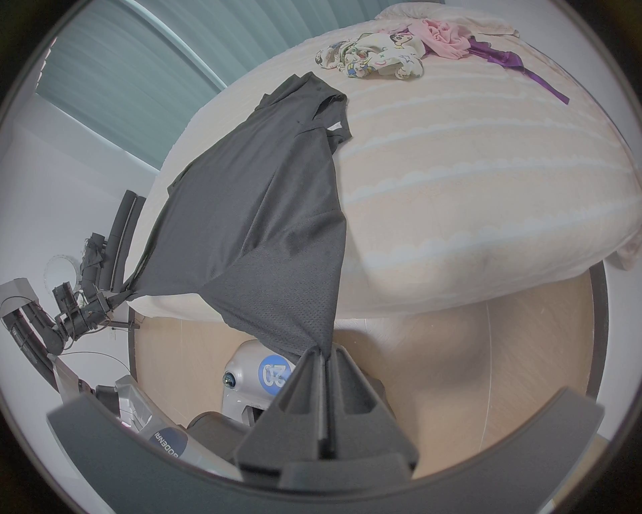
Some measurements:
| farther from viewpoint point (372, 220) vs point (286, 177) | point (286, 177) |
| farthest of point (370, 112) and point (207, 196) | point (207, 196) |
| point (264, 100) range from camera | 33.3 cm |
